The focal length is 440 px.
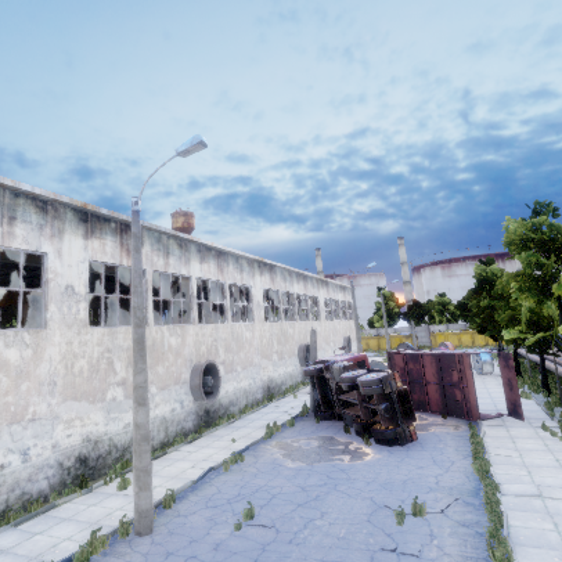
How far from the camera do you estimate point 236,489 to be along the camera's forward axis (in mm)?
14619

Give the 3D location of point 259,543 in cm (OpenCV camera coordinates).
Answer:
(-60, 613, 1100)

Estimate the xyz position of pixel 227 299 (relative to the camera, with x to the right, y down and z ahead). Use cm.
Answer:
(-346, 112, 2759)

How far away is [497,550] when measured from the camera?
10032mm

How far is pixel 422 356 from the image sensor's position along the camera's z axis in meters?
25.4

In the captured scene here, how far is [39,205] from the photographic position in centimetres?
1432

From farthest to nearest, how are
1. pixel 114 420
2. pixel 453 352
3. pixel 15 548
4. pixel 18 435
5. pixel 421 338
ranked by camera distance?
pixel 421 338
pixel 453 352
pixel 114 420
pixel 18 435
pixel 15 548

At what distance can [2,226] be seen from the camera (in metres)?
12.9

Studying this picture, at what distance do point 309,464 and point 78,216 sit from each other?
1263 centimetres

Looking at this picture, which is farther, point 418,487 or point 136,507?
point 418,487

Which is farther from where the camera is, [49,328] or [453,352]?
[453,352]

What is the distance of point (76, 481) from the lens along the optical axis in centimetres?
1504

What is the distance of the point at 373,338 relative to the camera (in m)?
78.8

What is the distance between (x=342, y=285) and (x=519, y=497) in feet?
154

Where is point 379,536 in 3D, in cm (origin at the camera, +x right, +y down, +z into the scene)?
(220, 592, 1131)

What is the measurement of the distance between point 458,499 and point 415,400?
1289cm

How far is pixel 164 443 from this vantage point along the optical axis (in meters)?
20.0

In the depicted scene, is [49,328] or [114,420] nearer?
[49,328]

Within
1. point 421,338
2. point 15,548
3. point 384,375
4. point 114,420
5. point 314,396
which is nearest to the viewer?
point 15,548

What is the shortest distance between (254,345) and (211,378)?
768 cm

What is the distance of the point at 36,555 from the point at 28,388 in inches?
191

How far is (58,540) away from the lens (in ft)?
36.7

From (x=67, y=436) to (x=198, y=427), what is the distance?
890 centimetres
